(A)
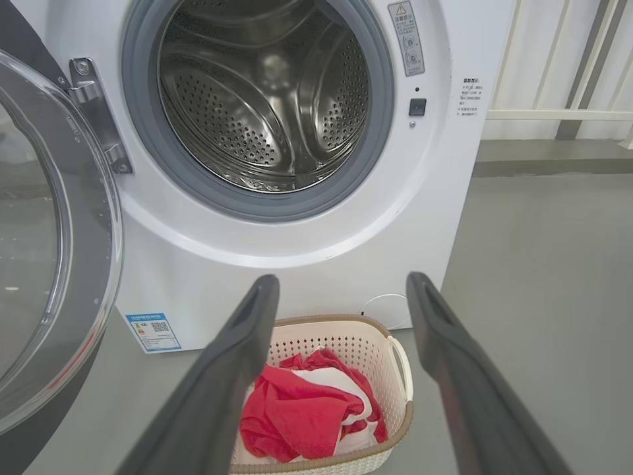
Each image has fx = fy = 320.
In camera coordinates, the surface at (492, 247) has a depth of 32 inches.
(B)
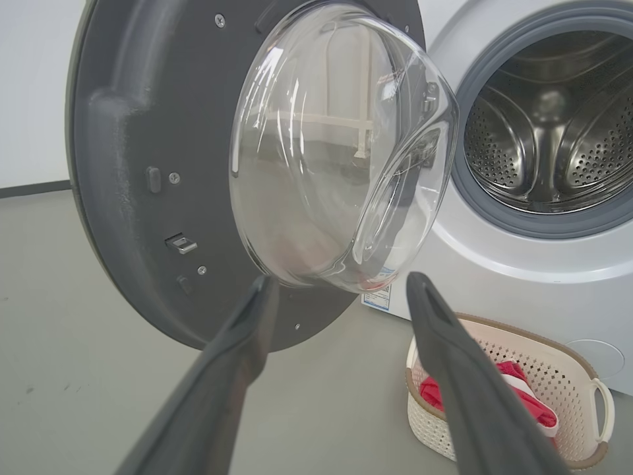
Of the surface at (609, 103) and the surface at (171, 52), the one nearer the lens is the surface at (171, 52).
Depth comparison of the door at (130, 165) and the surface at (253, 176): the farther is the surface at (253, 176).
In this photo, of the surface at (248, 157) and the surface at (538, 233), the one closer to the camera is the surface at (248, 157).
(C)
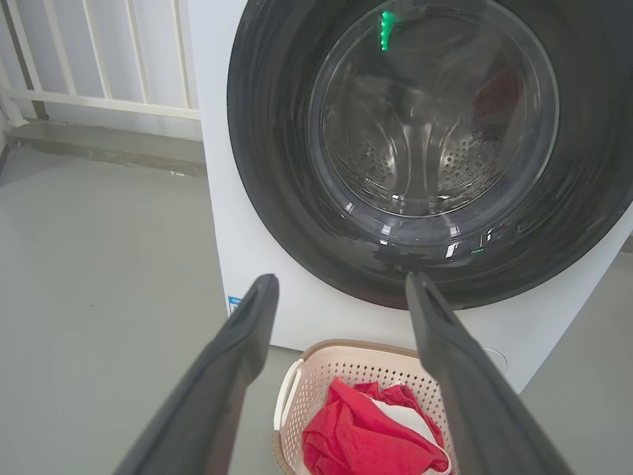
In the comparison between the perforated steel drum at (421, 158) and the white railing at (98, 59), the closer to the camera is the perforated steel drum.
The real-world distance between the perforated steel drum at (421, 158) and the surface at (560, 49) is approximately 7 inches.
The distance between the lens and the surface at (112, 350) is 25 inches.
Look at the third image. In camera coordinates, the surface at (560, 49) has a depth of 10 inches.
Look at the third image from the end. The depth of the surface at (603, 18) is 37 inches.
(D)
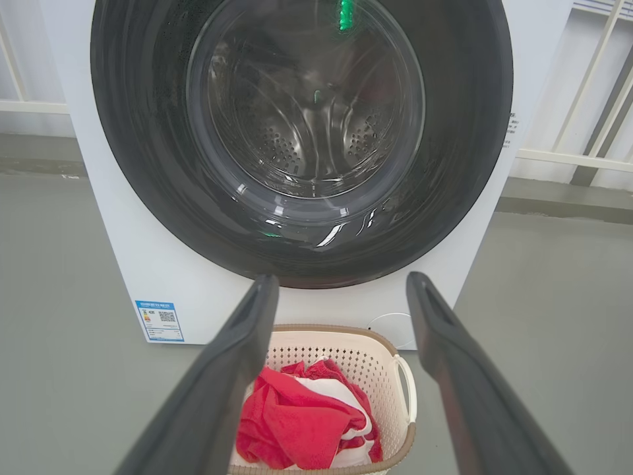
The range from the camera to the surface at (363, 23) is 13 inches.
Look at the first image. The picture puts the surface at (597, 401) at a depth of 19 inches.
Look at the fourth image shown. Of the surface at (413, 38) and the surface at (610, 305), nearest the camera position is the surface at (413, 38).
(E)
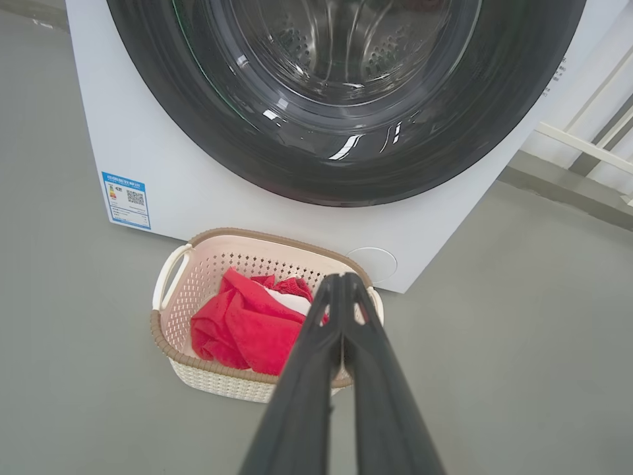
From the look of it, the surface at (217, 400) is 17 inches from the camera.
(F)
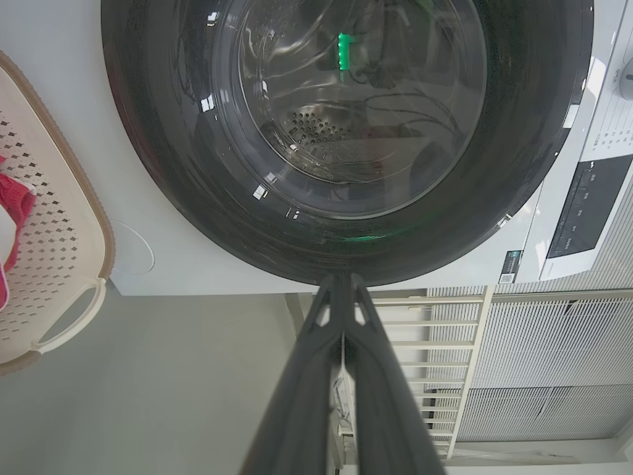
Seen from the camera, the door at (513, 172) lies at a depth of 13 inches.
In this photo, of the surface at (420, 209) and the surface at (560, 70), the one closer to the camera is the surface at (560, 70).
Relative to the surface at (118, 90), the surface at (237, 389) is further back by 28 inches.
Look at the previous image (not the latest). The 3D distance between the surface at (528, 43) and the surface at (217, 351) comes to 19 inches.
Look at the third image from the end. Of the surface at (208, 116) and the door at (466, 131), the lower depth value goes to the door at (466, 131).
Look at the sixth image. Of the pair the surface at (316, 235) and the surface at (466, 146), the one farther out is the surface at (316, 235).
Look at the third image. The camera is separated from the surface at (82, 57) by 46 inches.
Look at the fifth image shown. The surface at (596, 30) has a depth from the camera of 12 inches.
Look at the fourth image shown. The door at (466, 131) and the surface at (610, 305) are 30 inches apart.
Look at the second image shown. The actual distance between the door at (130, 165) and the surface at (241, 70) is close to 3 inches.
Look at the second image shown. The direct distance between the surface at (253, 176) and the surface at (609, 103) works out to 27 inches.
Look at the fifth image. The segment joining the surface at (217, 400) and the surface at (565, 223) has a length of 47 inches.
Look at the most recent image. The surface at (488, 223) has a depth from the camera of 14 inches.
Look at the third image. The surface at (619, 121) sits 10 inches from the camera.
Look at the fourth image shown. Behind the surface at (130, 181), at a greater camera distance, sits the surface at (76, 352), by 9 inches.
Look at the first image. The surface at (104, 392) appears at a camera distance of 23 inches.
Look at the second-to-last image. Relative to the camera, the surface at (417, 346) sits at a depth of 22 inches.
